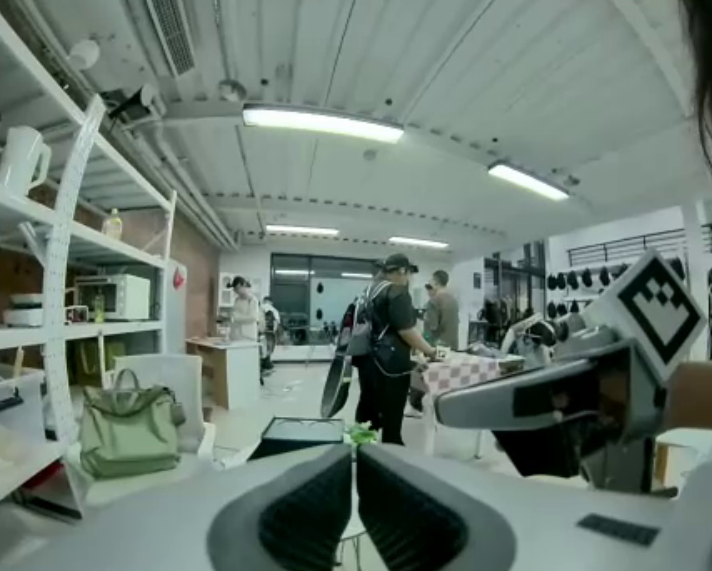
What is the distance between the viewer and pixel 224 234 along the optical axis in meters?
4.055

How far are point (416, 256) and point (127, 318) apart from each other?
4.650m

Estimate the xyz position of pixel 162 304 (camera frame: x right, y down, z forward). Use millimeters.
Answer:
(-1350, 99, 1494)

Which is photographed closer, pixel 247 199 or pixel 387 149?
pixel 387 149

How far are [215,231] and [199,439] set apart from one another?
378.0cm

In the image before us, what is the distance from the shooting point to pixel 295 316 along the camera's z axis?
14.626ft

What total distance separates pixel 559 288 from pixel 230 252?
559.0 centimetres

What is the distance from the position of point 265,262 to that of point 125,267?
3163mm

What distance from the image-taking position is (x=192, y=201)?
9.286ft

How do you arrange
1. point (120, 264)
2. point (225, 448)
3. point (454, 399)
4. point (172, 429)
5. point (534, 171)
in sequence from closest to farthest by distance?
point (454, 399), point (172, 429), point (120, 264), point (225, 448), point (534, 171)

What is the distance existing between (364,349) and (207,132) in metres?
2.598

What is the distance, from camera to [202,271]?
13.145ft

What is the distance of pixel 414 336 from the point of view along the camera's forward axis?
1526mm

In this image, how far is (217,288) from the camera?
4.485m

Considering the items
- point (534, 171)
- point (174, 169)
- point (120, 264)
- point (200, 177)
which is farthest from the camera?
point (200, 177)

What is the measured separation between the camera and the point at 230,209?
142.27 inches

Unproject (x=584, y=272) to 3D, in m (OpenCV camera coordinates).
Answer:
(3.133, -0.270, 2.792)

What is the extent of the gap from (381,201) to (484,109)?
2176 mm

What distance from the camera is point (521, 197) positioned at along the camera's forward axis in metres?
3.315

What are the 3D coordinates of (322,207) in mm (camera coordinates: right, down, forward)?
(-529, -1254, 3993)

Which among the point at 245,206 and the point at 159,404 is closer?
the point at 159,404

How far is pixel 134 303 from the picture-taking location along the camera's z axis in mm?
1185

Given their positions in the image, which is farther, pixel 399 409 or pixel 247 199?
pixel 247 199
